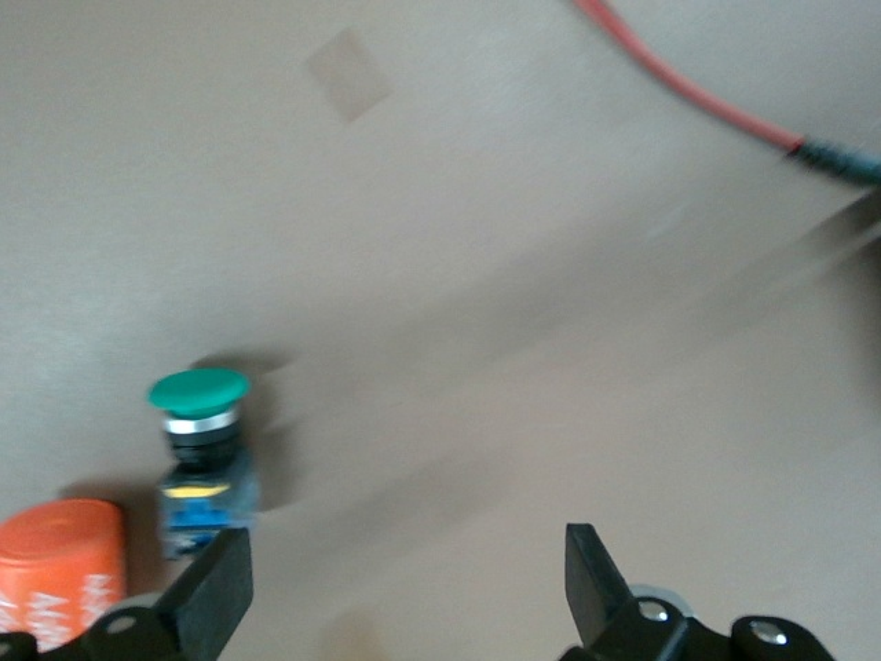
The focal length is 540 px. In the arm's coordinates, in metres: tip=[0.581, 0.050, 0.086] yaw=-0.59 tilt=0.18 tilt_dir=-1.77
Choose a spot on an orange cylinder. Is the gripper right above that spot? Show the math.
Orange cylinder: pixel (62, 565)
Where the gripper would land: (409, 415)
Offset right in the image ≈ -0.148 m
Offset up in the image ≈ -0.045 m
Image right, in the arm's axes = (cos(yaw), sin(yaw)) = (cos(-0.59), sin(-0.59)) = (0.831, -0.556)
Image up, in the arm's axes = (-sin(yaw), cos(yaw)) = (0.556, 0.831)
Move = offset right * image right + offset up * image up = -0.148 * (0.831, -0.556) + (-0.045) * (0.556, 0.831) = (-0.148, 0.045) m
Goal = tip + move = (0.581, 0.050) + (-0.148, 0.045) = (0.433, 0.095) m
Distance to move = sqrt((-0.148)^2 + 0.045^2) = 0.155 m
Lined up (within 0.02 m)? 0.155 >= 0.02, so no
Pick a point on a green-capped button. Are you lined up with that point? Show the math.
Green-capped button: pixel (194, 393)
Where the gripper would land: (409, 415)
Offset right in the image ≈ -0.086 m
Offset up in the image ≈ 0.026 m
Image right, in the arm's axes = (cos(yaw), sin(yaw)) = (cos(-0.59), sin(-0.59)) = (0.831, -0.556)
Image up, in the arm's axes = (-sin(yaw), cos(yaw)) = (0.556, 0.831)
Move = offset right * image right + offset up * image up = -0.086 * (0.831, -0.556) + 0.026 * (0.556, 0.831) = (-0.057, 0.069) m
Goal = tip + move = (0.581, 0.050) + (-0.057, 0.069) = (0.524, 0.119) m
Distance to move = sqrt((-0.057)^2 + 0.069^2) = 0.089 m
Lined up (within 0.02 m)? 0.089 >= 0.02, so no
